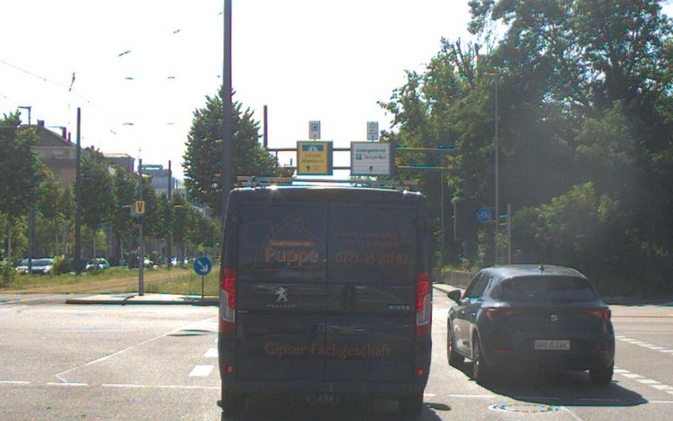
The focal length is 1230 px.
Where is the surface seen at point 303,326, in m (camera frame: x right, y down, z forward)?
(-0.30, 1.02, 11.26)

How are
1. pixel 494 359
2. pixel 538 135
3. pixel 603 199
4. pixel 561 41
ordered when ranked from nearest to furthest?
1. pixel 494 359
2. pixel 603 199
3. pixel 538 135
4. pixel 561 41

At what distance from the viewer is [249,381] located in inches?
440

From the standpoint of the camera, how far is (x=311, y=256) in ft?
37.1

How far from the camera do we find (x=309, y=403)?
36.7ft

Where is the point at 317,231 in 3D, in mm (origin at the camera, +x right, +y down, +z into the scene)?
(-175, 188, 11303)

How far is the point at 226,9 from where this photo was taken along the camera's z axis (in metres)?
43.2

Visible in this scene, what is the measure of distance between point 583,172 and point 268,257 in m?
41.7

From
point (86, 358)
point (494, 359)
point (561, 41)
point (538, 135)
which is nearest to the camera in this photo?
point (494, 359)

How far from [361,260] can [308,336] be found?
828mm

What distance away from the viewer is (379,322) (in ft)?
37.0

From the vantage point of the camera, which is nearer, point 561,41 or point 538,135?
point 538,135

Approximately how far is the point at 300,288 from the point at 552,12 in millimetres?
55658

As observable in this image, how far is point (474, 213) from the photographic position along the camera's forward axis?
210ft

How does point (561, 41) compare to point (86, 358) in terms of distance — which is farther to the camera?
point (561, 41)

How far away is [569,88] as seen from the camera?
63.1 meters

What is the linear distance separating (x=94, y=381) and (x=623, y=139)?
129 feet

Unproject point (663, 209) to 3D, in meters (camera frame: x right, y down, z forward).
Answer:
(15.52, -0.03, 57.83)

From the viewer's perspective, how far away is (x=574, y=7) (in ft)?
214

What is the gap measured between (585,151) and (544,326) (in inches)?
1459

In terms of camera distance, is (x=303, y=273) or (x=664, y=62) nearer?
(x=303, y=273)

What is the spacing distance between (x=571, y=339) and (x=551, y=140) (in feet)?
135

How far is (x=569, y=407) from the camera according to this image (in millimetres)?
13007
